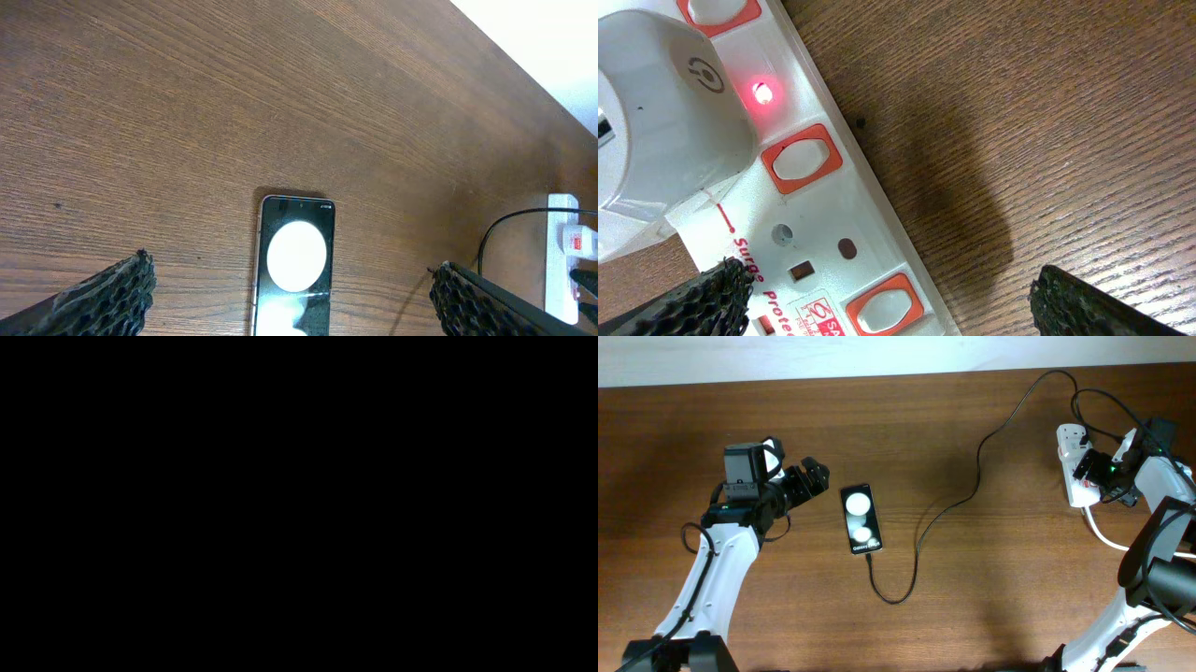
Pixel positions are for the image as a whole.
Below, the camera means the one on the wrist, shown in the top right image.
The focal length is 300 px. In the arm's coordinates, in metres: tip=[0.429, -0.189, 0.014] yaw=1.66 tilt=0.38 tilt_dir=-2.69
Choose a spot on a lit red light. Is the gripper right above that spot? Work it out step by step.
Lit red light: at (763, 92)
Going straight down, the gripper lands at: (894, 276)
Gap right in the picture ≈ -0.041 m
Gap up in the picture ≈ 0.059 m
Picture right, in the arm's axes = (cos(yaw), sin(yaw)) = (cos(1.66), sin(1.66)) = (-0.089, 0.996)
Picture up, in the arm's axes = (-sin(yaw), cos(yaw)) = (-0.996, -0.089)
Move = gap right · picture right + gap up · picture up = -0.041 · (-0.089, 0.996) + 0.059 · (-0.996, -0.089) = (-0.055, -0.046) m
Target = tip + move = (0.429, -0.189) + (-0.055, -0.046) = (0.374, -0.235) m
Distance to move = √((-0.055)² + (-0.046)²) = 0.072 m
Lined up (within 0.02 m)? 0.072 ≥ 0.02, so no
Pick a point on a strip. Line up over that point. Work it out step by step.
Strip: at (813, 252)
Going straight down, the gripper lands at: (894, 276)
Gap right in the picture ≈ -0.025 m
Gap up in the picture ≈ 0.008 m
Picture right, in the arm's axes = (cos(yaw), sin(yaw)) = (cos(1.66), sin(1.66)) = (-0.089, 0.996)
Picture up, in the arm's axes = (-sin(yaw), cos(yaw)) = (-0.996, -0.089)
Move = gap right · picture right + gap up · picture up = -0.025 · (-0.089, 0.996) + 0.008 · (-0.996, -0.089) = (-0.006, -0.026) m
Target = tip + move = (0.429, -0.189) + (-0.006, -0.026) = (0.423, -0.215) m
Distance to move = √((-0.006)² + (-0.026)²) = 0.027 m
Lined up before moving (within 0.02 m)? 0.027 ≥ 0.02, so no
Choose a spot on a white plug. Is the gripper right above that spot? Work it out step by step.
White plug: at (663, 140)
Going straight down, the gripper lands at: (894, 276)
Gap right in the picture ≈ -0.046 m
Gap up in the picture ≈ 0.043 m
Picture right, in the arm's axes = (cos(yaw), sin(yaw)) = (cos(1.66), sin(1.66)) = (-0.089, 0.996)
Picture up, in the arm's axes = (-sin(yaw), cos(yaw)) = (-0.996, -0.089)
Move = gap right · picture right + gap up · picture up = -0.046 · (-0.089, 0.996) + 0.043 · (-0.996, -0.089) = (-0.039, -0.050) m
Target = tip + move = (0.429, -0.189) + (-0.039, -0.050) = (0.390, -0.239) m
Distance to move = √((-0.039)² + (-0.050)²) = 0.063 m
Lined up (within 0.02 m)? 0.063 ≥ 0.02, so no
